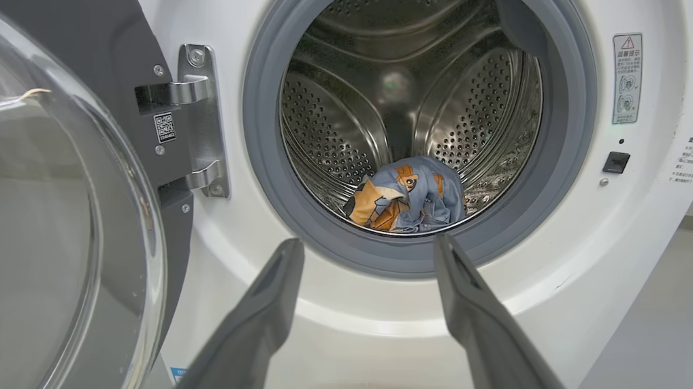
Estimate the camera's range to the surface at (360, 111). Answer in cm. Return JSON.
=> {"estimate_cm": 58}
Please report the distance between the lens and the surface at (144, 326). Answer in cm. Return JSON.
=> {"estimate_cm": 17}
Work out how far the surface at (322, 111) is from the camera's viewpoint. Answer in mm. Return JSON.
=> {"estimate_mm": 576}
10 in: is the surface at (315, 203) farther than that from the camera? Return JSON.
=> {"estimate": true}
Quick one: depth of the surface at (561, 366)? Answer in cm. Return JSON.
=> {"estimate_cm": 41}
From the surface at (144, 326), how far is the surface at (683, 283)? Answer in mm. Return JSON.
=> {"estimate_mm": 1168}
